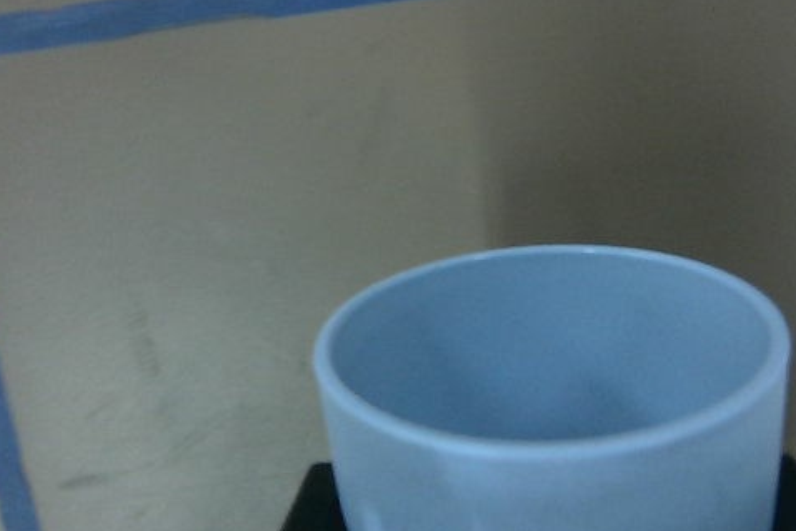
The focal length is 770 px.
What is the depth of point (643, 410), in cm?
16.6
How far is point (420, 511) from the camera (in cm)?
11.0
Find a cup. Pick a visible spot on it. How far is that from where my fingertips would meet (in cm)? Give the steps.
Where the fingertips would meet: pixel (548, 485), depth ≈ 16.0 cm
Cup: pixel (557, 415), depth ≈ 16.9 cm
Forward = object depth - fingertip depth = 16.9 - 16.0 = 0.9 cm
Right of the fingertips ≈ 0.3 cm
Down from the fingertips ≈ -1.2 cm
Straight-line distance = √(forward² + right² + down²) = √(0.9² + 0.3² + (-1.2)²) = 1.5 cm
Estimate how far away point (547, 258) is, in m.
0.167
